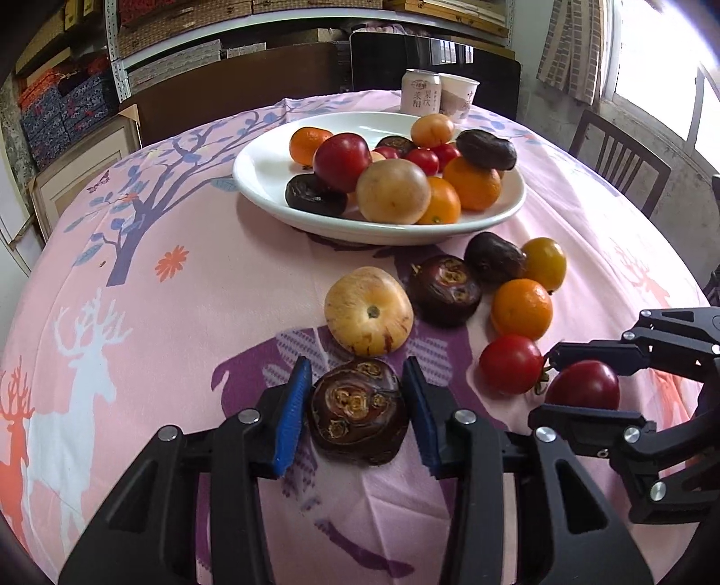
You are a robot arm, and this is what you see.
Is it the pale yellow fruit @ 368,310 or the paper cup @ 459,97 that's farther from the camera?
The paper cup
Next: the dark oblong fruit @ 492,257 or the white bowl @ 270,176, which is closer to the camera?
The dark oblong fruit
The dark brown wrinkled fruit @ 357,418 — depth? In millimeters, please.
About 92 millimeters
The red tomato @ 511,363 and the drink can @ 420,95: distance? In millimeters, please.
About 409 millimeters
